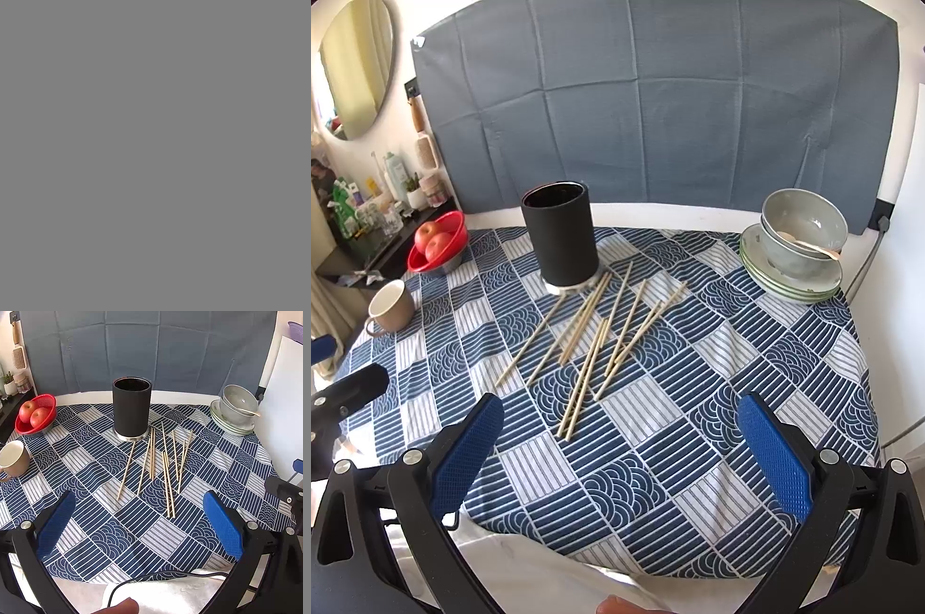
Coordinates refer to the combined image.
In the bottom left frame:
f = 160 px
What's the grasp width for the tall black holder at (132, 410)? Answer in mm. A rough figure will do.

around 99 mm

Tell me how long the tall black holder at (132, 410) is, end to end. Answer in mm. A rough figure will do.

around 195 mm

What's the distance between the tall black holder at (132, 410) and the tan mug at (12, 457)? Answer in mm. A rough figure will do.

around 380 mm

